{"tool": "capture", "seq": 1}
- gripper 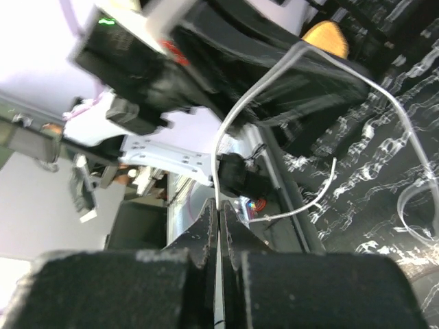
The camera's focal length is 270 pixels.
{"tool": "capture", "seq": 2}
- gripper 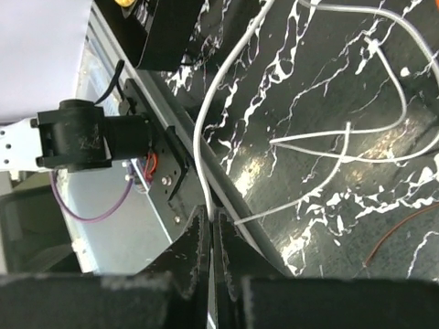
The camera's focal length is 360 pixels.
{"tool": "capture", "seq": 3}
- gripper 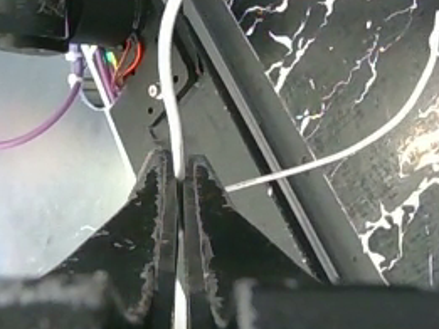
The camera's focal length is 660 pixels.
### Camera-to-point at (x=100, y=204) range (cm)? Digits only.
59.4

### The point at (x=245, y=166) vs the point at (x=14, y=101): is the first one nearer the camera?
yes

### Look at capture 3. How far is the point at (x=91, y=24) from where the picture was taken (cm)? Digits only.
49.7

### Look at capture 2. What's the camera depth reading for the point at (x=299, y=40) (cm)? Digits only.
30.6

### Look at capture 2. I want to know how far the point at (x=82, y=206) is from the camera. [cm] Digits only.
83.2

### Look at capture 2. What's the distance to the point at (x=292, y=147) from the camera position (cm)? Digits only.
32.5

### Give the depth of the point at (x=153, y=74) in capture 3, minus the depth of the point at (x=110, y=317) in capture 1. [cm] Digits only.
49.4

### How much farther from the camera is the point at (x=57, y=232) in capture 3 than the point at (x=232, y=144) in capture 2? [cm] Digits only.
26.5

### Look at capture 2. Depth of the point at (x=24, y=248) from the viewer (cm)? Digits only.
148.4

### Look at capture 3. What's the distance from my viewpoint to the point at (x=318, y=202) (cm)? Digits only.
42.1

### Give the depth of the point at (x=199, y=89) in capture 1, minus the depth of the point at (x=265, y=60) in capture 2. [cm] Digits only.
-14.5

